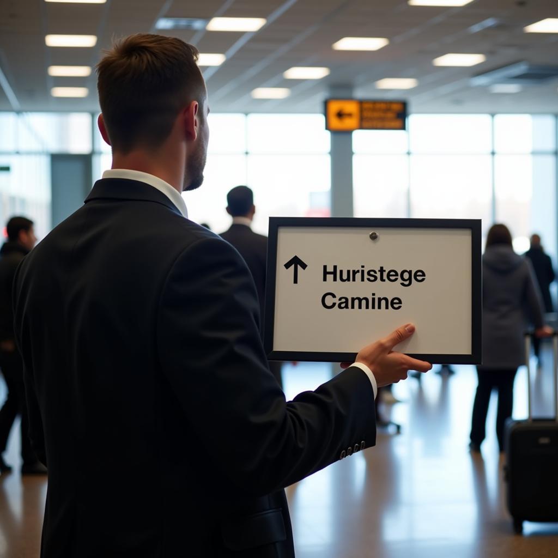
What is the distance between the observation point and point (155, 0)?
310 inches

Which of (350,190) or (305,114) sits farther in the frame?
(305,114)

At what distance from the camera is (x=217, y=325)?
1.12 m

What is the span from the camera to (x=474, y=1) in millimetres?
7953

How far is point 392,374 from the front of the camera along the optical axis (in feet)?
4.58

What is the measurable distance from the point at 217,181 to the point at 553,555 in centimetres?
1192

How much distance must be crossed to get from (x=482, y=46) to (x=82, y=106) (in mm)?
7471

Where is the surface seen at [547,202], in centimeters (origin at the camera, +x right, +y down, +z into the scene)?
(541, -153, 1634)

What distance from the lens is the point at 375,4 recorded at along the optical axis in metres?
8.05

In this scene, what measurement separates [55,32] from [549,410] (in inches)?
262

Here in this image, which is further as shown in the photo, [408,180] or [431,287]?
[408,180]

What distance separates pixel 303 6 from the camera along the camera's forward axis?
8117mm

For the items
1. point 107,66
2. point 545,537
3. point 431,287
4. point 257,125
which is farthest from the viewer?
point 257,125

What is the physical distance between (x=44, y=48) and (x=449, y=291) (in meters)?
9.34

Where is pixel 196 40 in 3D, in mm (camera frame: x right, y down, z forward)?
(-972, -2812, 9539)

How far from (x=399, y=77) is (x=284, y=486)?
11.3 meters

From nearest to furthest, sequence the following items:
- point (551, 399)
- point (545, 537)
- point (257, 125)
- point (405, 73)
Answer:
point (545, 537), point (551, 399), point (405, 73), point (257, 125)

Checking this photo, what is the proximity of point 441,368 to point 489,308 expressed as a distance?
5465mm

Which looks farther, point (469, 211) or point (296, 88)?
point (469, 211)

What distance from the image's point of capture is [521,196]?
16.1 m

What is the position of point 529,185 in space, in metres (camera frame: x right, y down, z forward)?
(4.99, -1.86, 16.11)

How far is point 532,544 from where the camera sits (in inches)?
171

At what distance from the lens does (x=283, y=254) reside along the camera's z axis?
1537mm
